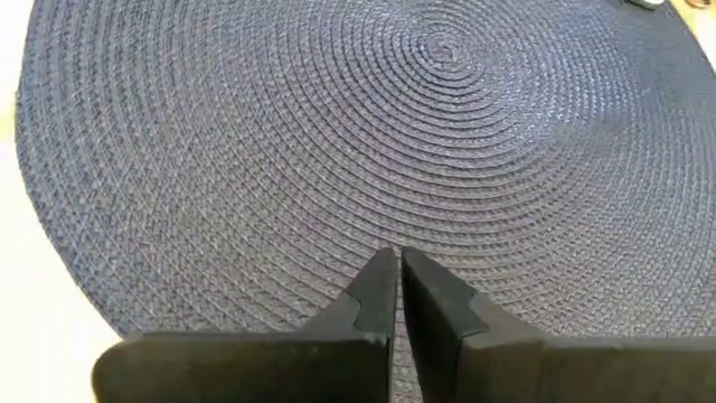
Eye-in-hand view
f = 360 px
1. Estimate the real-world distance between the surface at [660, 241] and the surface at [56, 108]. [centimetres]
28.0 centimetres
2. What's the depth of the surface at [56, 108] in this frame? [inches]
5.4 inches
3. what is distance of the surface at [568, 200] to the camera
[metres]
0.179 metres
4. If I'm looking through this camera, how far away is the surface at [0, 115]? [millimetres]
133 millimetres
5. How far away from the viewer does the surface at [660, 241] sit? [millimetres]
183 millimetres
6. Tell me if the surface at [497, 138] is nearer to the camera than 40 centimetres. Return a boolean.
True
